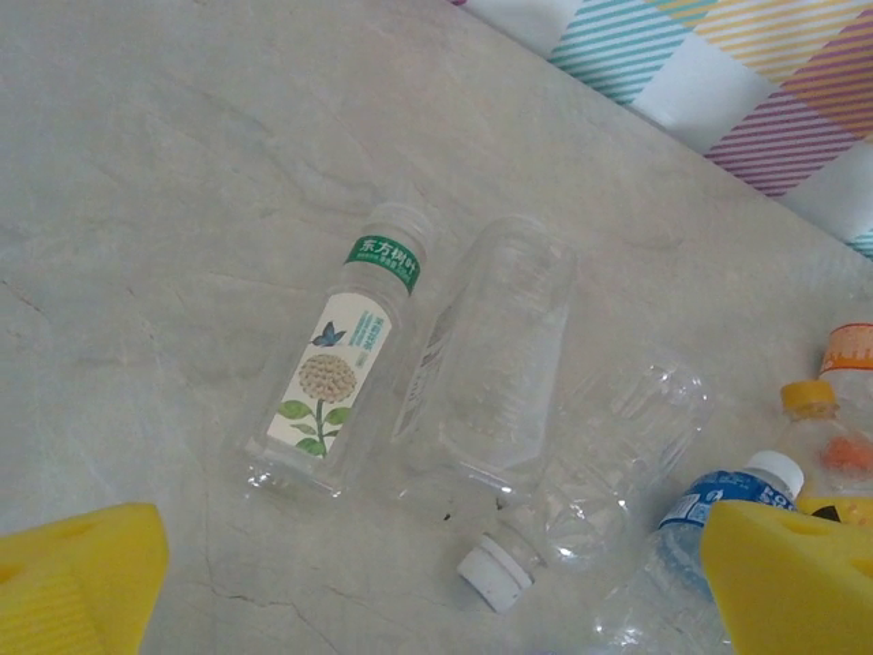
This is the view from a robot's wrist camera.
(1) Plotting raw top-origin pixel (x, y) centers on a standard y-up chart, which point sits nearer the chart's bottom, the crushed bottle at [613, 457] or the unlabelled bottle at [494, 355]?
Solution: The unlabelled bottle.
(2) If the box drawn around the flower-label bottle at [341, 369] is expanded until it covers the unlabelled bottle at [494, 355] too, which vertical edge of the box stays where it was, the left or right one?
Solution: Left.
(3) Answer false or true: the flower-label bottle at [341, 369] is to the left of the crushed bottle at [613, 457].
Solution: True.
